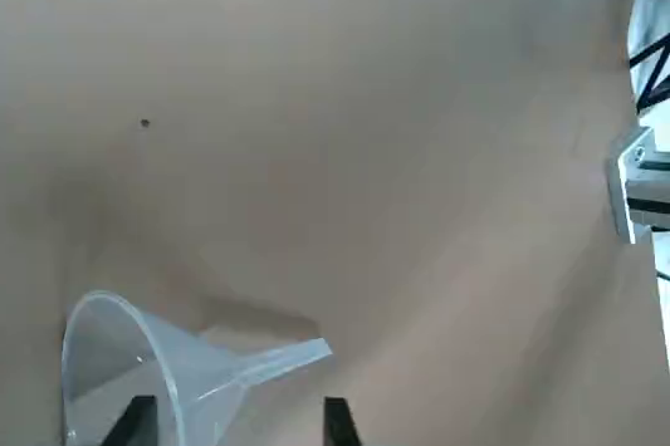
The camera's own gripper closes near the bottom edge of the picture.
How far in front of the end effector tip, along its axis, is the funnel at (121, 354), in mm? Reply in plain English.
Ignoring sideways offset, the funnel at (121, 354) is ahead of the fingertips along the tool axis by 63mm.

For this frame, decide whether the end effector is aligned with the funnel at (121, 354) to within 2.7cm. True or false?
false

